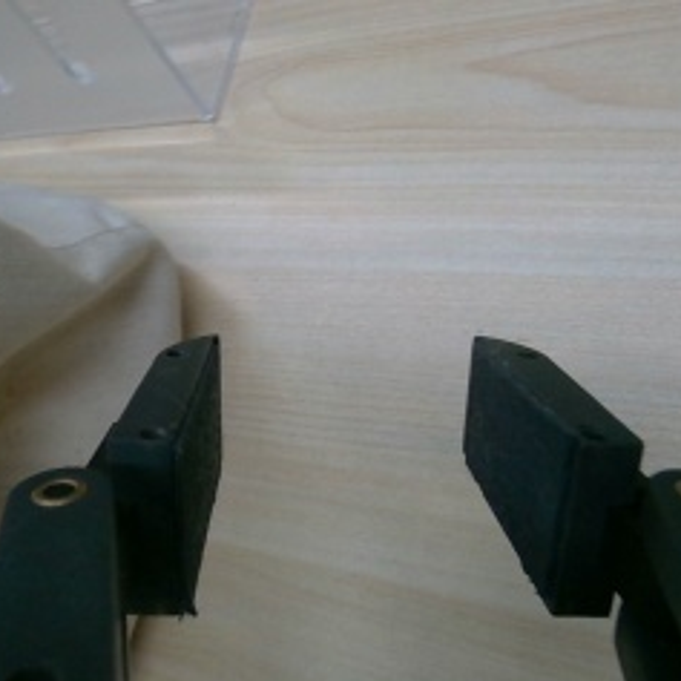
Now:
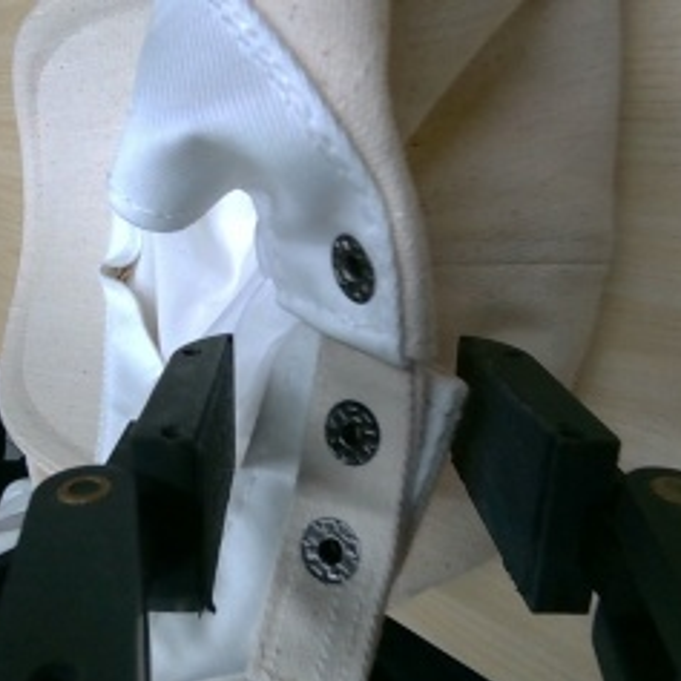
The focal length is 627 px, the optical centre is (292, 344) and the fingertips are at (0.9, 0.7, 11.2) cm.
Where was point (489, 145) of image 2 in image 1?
[67, 402]
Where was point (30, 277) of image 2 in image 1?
out of view
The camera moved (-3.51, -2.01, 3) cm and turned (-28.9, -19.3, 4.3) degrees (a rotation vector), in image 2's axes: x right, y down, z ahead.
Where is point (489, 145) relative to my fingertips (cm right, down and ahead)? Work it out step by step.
In image 1: (67, 402)
Lens distortion: small
With the camera's turn undone = (67, 402) rotated by (28.9, 19.3, -4.3) degrees = (275, 83)
Disparity in x = 275 - 489 = -214 px
Pixels from centre = 275 - 292 = -17 px
Depth = (focal length * move right - pixels from centre * move ahead) / disparity = (627 * (-3.51) - (-17) * 3) / (-214) = (-2200.77 - (-51)) / (-214) = -2149.77 / (-214) = 10.0 cm
Right of the camera = (x - centre x) * depth / focal length = (489 - 292) * 10.0 / 627 = 3.1 cm
Down from the camera = (y - centre y) * depth / focal length = (145 - 344) * 10.0 / 627 = -3.2 cm
Offset = (right, down, depth) - fingertips = (3.1, -3.2, 10.0) - (0.9, 0.7, 11.2) = (2.2, -3.9, -1.2) cm
Between the fingers? no
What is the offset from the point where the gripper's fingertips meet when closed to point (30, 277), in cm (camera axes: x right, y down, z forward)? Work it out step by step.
In image 1: out of view, so can't triangulate
Estimated depth: about 26.7 cm
Right of the camera = (x - centre x) * depth / focal length = (30 - 292) * 26.7 / 627 = -11.2 cm
Down from the camera = (y - centre y) * depth / focal length = (277 - 344) * 26.7 / 627 = -2.9 cm
Offset = (right, down, depth) - fingertips = (-11.2, -2.9, 26.7) - (0.9, 0.7, 11.2) = (-12.1, -3.6, 15.5) cm
Between the fingers? no
